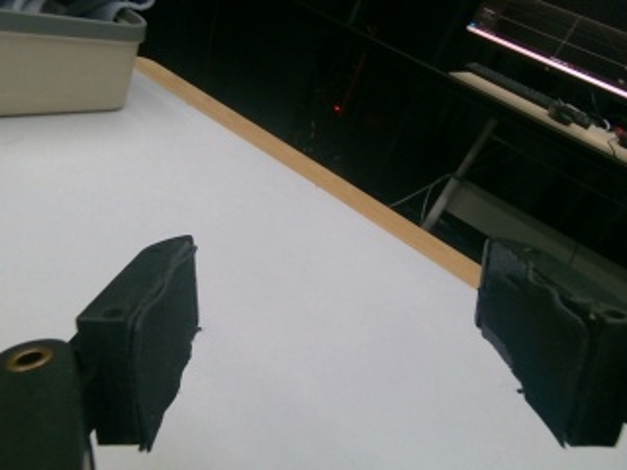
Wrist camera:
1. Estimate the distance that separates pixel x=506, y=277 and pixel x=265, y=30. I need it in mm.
1550 millimetres
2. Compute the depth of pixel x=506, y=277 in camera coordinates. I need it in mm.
91 millimetres
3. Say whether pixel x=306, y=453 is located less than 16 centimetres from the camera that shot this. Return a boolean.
false
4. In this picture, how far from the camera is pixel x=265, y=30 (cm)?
145.3 centimetres
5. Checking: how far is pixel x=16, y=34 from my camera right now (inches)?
12.4 inches
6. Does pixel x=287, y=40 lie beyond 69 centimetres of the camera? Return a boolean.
true
